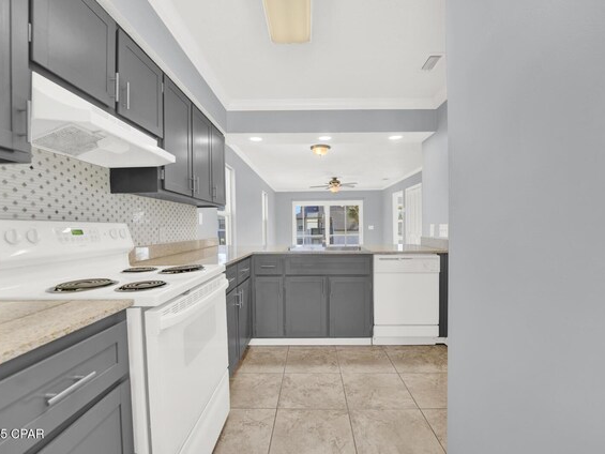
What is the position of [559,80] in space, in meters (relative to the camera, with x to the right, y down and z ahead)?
(0.53, -0.30, 0.61)

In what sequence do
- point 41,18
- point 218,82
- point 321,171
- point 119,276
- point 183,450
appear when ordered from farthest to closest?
point 321,171, point 218,82, point 119,276, point 183,450, point 41,18

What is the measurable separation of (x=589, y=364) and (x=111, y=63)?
1964mm

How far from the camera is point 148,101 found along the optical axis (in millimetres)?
1745

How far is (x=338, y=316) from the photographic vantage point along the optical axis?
2.94 meters

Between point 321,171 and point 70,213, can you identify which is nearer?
point 70,213

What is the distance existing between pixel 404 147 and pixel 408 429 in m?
4.04

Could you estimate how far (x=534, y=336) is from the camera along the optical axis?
0.69m

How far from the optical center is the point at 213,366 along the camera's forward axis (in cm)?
160

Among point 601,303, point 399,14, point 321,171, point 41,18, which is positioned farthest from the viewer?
point 321,171

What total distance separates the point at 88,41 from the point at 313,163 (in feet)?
15.5

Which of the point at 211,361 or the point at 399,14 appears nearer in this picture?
the point at 211,361

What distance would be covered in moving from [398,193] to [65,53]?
26.4ft

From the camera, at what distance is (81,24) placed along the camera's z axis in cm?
126

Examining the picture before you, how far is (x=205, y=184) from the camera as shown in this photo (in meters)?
2.58

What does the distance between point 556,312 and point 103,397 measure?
1.20 meters

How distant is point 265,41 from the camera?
2.18m

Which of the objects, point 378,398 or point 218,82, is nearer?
point 378,398

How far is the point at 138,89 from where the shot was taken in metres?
1.65

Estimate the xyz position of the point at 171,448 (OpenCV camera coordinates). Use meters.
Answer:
(-0.48, 0.82, 1.14)

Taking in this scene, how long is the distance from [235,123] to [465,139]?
8.88 feet

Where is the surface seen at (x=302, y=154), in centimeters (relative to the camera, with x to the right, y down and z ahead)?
(1, -123, 517)

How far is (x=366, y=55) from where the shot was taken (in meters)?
2.36
